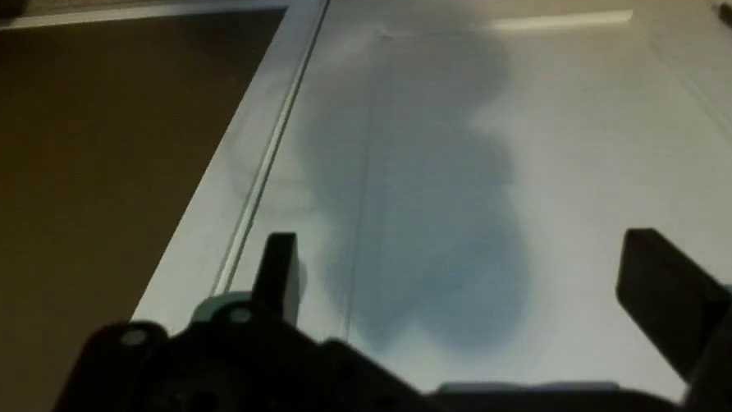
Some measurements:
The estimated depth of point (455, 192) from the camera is 583 millimetres.
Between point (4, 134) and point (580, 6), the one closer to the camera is point (4, 134).
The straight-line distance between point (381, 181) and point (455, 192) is 75 millimetres.
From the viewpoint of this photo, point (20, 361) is 465 millimetres away.
